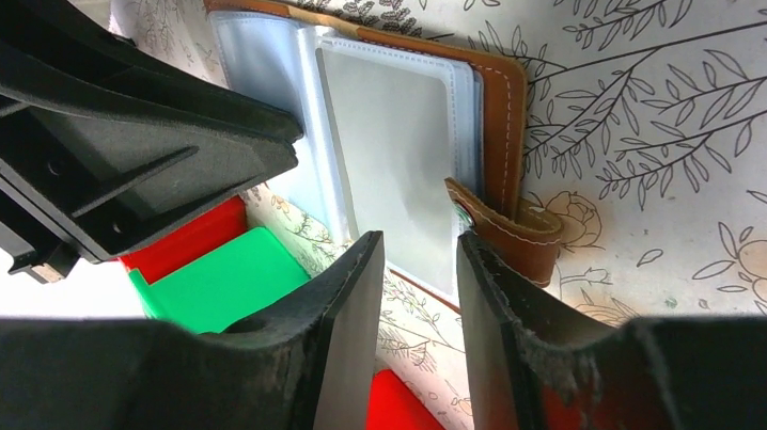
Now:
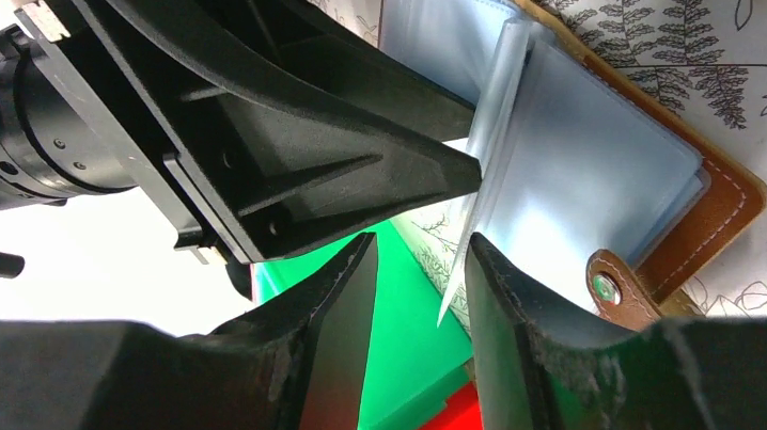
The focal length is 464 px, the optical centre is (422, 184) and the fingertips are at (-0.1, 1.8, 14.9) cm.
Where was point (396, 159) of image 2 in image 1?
[212, 148]
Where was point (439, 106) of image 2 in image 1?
[259, 117]
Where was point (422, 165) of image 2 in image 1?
[236, 151]
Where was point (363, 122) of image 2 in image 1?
[169, 118]
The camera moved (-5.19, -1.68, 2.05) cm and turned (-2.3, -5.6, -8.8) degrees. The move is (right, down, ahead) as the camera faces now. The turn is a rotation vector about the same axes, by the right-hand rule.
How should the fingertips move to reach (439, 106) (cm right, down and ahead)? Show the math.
Match in image 1: (259, 117)
Lens distortion: small
Without the rotation = (259, 117) rotated by (2.3, 5.6, 8.8) degrees = (320, 80)
Parallax in x = 320 - 439 = -119 px
Pixels from centre = 320 - 422 = -102 px
Depth = (focal length * move right - pixels from centre * move ahead) / parallax = (464 * (-5.19) - (-102) * 2.05) / (-119) = (-2408.16 - (-209.1)) / (-119) = -2199.06 / (-119) = 18.5 cm
Right of the camera = (x - centre x) * depth / focal length = (439 - 422) * 18.5 / 464 = 0.7 cm
Down from the camera = (y - centre y) * depth / focal length = (106 - 184) * 18.5 / 464 = -3.1 cm
Offset = (right, down, depth) - fingertips = (0.7, -3.1, 18.5) - (-0.1, 1.8, 14.9) = (0.8, -4.9, 3.6) cm
Between the fingers? no
